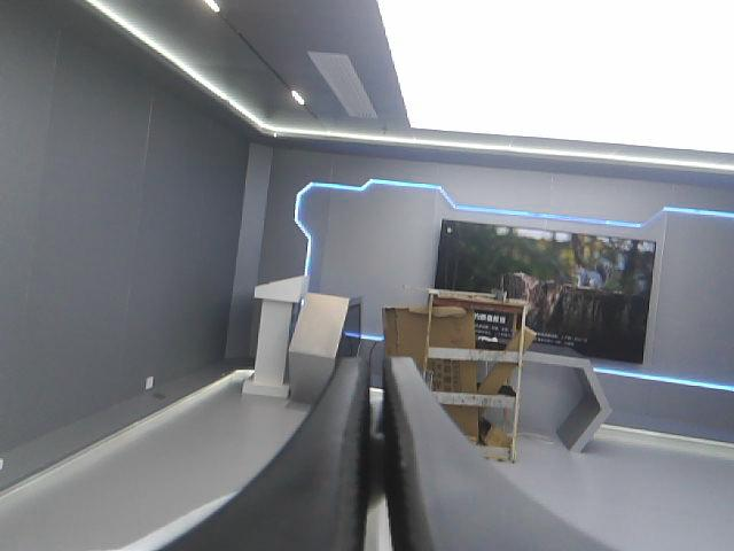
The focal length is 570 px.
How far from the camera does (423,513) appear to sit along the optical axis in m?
0.07

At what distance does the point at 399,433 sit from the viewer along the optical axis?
8.9cm

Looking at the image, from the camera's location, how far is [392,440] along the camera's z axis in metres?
0.10

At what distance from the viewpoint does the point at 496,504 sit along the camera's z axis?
6.9 cm

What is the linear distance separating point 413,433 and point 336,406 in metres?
0.02

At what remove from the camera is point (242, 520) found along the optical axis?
0.07 m

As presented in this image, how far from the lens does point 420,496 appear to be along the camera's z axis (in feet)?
0.24

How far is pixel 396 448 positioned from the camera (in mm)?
89

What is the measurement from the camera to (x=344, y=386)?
4.12 inches

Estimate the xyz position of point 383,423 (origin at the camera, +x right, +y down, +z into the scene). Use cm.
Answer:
(0.3, 3.4, 10.9)

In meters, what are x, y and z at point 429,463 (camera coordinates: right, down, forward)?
(0.009, 0.030, 0.079)

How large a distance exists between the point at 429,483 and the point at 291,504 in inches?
0.71

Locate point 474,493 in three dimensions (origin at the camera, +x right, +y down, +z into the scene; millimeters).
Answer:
(14, 32, 74)

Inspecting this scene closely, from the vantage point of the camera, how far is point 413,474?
77mm
